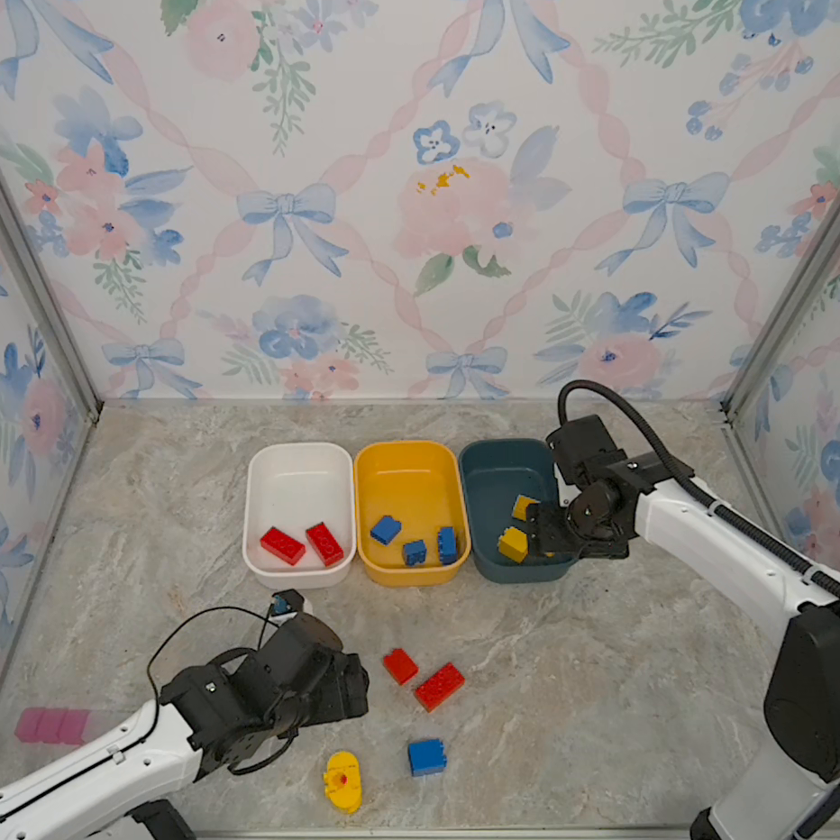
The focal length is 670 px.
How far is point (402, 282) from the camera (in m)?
1.076
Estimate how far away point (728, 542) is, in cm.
55.5
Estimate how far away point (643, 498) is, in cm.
62.3
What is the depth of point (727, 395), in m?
1.256
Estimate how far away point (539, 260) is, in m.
1.047
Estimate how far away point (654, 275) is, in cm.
106.0
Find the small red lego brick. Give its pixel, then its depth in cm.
(402, 668), 91.3 cm
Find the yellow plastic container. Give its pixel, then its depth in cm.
(412, 514), 106.2 cm
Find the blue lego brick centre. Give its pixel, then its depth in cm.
(428, 757), 84.3 cm
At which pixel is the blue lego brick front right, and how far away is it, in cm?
(388, 527), 104.9 cm
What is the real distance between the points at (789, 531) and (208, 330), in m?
1.030
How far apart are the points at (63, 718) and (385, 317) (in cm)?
75.6
